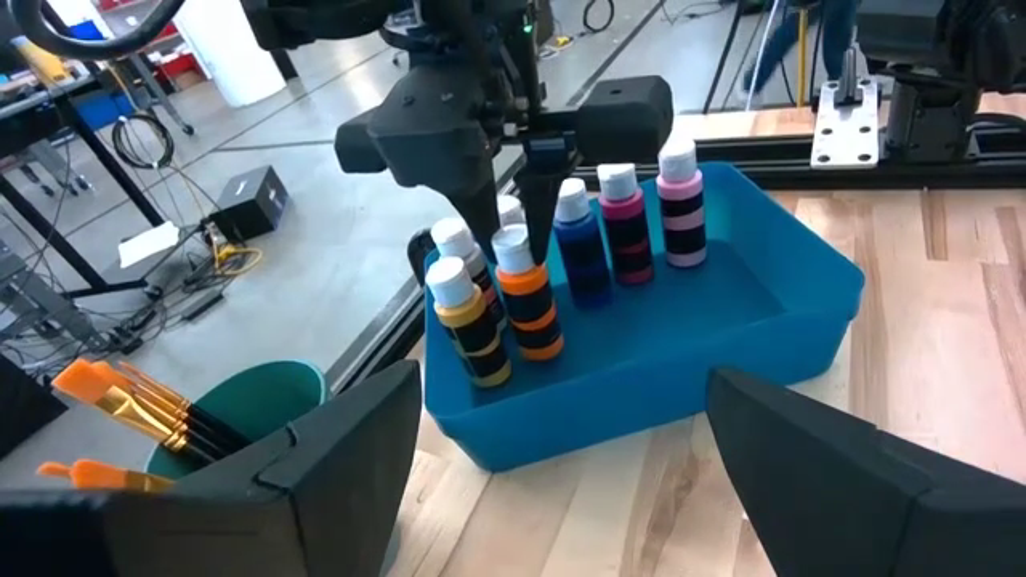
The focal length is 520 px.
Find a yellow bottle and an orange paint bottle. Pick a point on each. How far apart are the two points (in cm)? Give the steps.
Yellow bottle: pixel (467, 314), depth: about 33.8 cm
Orange paint bottle: pixel (529, 297), depth: about 34.2 cm
Offset across the image: about 4.2 cm
Depth offset = 34.2 - 33.8 = 0.4 cm
Distance = sqrt(offset across the image^2 + depth offset^2) = sqrt(4.2^2 + 0.4^2) = 4.2 cm
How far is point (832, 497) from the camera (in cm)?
7.1
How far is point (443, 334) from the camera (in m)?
0.374
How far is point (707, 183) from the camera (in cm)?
42.4
